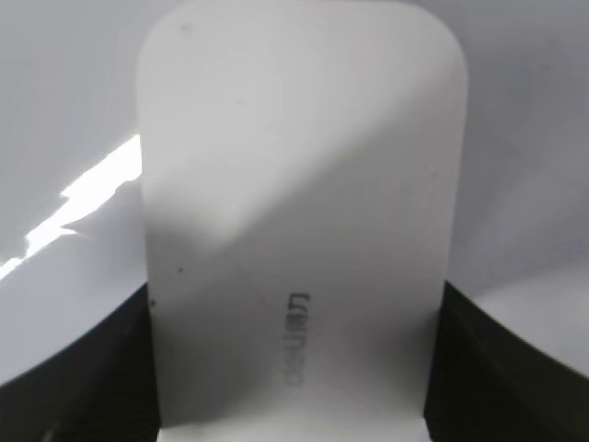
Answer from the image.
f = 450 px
Prompt: I need to know which is nearer the camera, pixel <511, 244> or pixel <282, 175>.
Response: pixel <282, 175>

Prompt: How far is pixel <488, 95> from where the picture was taken, in mm? Digits only.
Response: 122

Prompt: Can you measure pixel <513, 74> to pixel <502, 168>, in mm? Digits only.
Response: 26

Prompt: Pixel <240, 197> is how far from the camera, in mm? Digits only.
Response: 85

Prompt: How far from the camera would you say pixel <502, 168> is, in mm? Digits only.
Response: 129

Prompt: Looking at this photo, what's the depth of pixel <81, 41>, in mm? Digits only.
Response: 114

Prompt: the depth at pixel <513, 74>, in mm? Digits only.
Response: 121

Prompt: Determine the distance from pixel <511, 244> to pixel <282, 175>. Report lengths in mm. Digits only.
Response: 87

